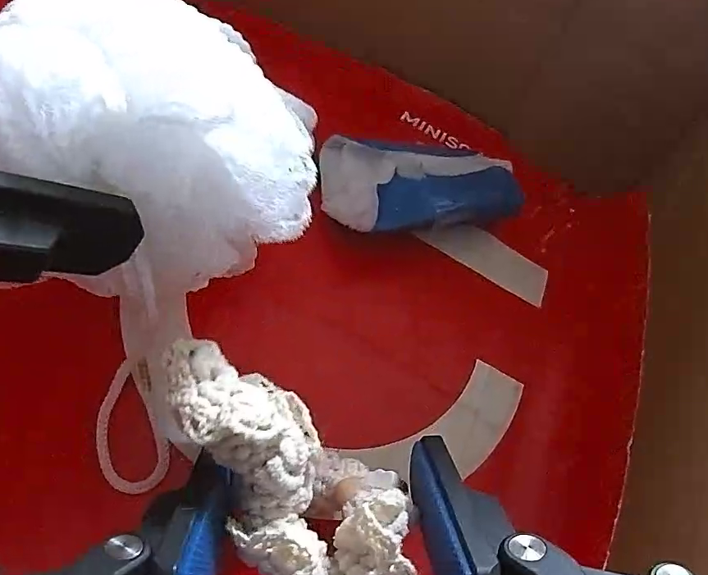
Hey, which is nearer the camera, the spot at pixel <317, 417> or the spot at pixel <98, 508>?
The spot at pixel <98, 508> is closer.
Work out how far the spot at pixel <688, 66> is from the camera's viewpoint.
It's roughly 160 mm from the lens.
Compute the norm of the vector from the spot at pixel <98, 508> to the spot at pixel <218, 227>.
I'd say 77 mm.
Is it more than 40 mm from the camera to the spot at pixel <218, 227>? Answer yes or no.
yes
Range to the spot at pixel <147, 80>?
83 mm or so.
How far away does the spot at pixel <242, 280> sit from the point where this was shot?
Depth: 156 mm.
What is the Euclidean distance between the spot at pixel <242, 280> and the spot at pixel <696, 297>?
My estimate is 148 mm.
What is the depth value of the spot at pixel <696, 297>?
The spot at pixel <696, 297> sits about 138 mm away.
